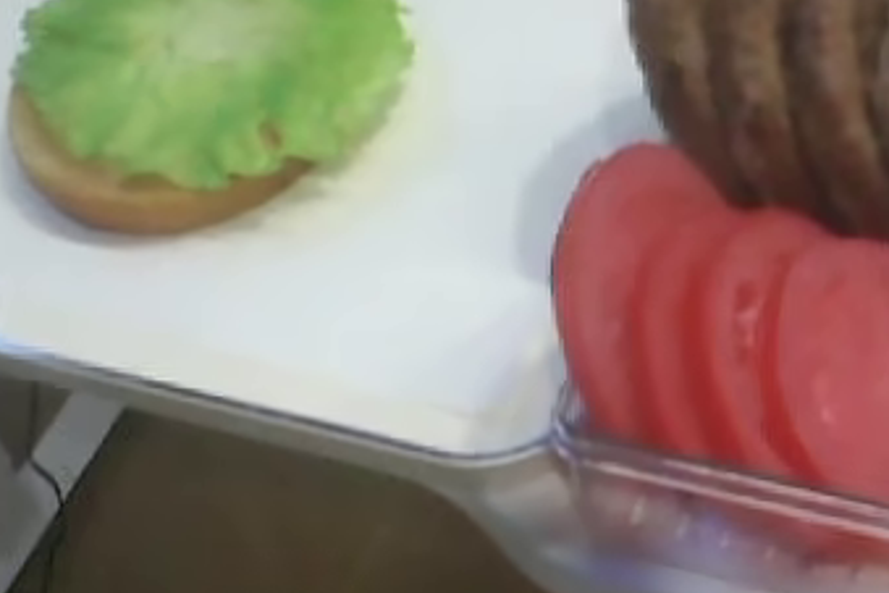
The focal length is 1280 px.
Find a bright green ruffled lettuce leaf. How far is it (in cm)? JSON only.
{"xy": [211, 40], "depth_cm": 39.6}
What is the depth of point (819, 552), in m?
0.290
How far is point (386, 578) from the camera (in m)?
1.309
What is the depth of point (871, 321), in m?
0.301
